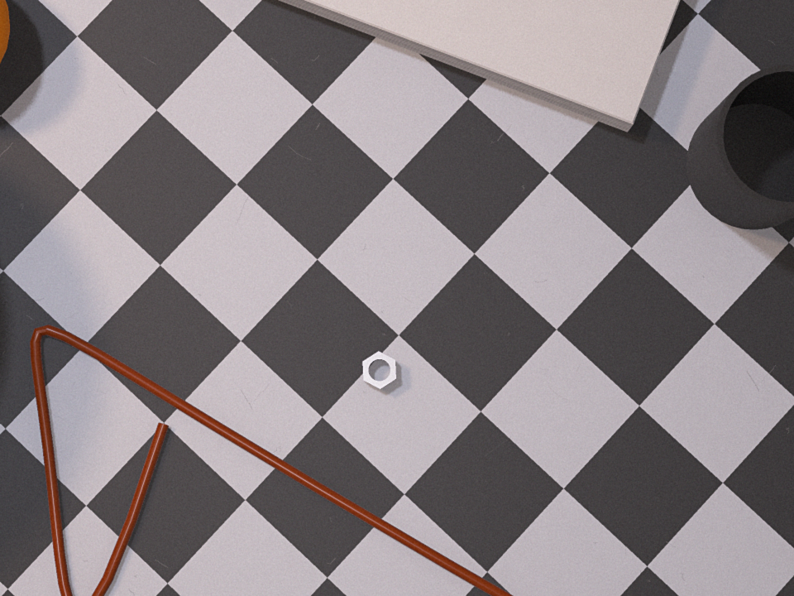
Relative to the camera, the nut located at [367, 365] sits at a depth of 29.9 in.
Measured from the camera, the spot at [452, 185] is 30.5 in away.
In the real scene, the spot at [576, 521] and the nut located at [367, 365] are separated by 5.1 in, point to point.
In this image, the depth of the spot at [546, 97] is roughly 30.2 in.
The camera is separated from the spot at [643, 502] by 29.9 in.
